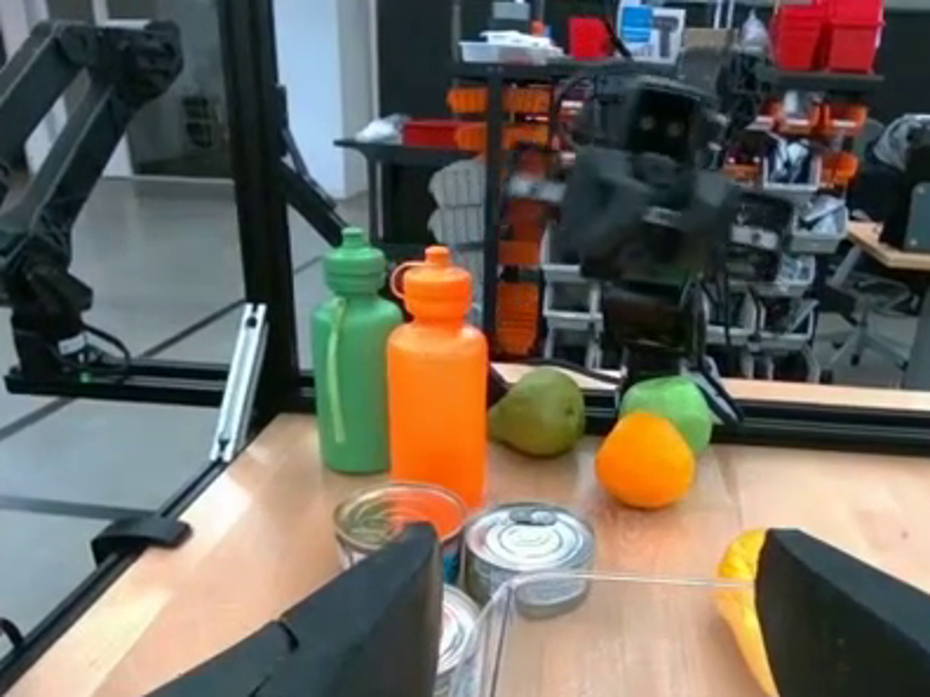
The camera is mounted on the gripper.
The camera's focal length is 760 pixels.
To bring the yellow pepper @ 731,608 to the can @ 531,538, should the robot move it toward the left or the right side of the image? Left.
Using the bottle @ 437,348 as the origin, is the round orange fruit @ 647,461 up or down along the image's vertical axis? Down.
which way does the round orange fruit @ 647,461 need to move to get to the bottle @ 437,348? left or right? Left.
